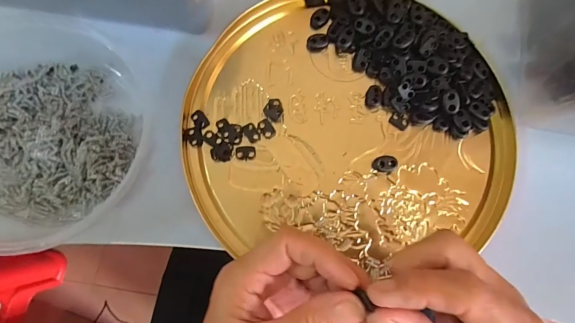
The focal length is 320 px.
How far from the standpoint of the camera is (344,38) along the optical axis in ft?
1.026

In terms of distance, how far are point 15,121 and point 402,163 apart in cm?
33.7

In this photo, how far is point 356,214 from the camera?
0.291 meters

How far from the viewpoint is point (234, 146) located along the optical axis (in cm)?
29.9

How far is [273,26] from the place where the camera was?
0.327 m

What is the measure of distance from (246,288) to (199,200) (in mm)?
120

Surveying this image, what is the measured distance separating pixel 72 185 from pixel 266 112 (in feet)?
0.575

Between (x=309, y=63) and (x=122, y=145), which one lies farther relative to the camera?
(x=309, y=63)

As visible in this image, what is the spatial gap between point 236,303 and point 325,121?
0.186 m

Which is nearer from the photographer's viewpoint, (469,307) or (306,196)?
(469,307)

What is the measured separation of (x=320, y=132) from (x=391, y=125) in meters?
0.067

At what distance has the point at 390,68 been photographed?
12.10 inches

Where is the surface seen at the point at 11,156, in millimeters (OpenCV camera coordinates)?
(-231, -4, 272)

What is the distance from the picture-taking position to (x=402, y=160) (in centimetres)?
30.0

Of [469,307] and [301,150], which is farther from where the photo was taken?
[301,150]

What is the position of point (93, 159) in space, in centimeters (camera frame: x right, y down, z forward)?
(-16.0, -0.1, 26.8)

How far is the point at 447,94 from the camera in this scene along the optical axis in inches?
11.50

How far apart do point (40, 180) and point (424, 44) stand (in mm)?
354

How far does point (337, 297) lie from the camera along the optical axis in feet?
0.572

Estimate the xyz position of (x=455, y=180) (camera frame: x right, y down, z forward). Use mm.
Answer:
(153, 17, 298)

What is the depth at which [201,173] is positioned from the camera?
0.961 feet
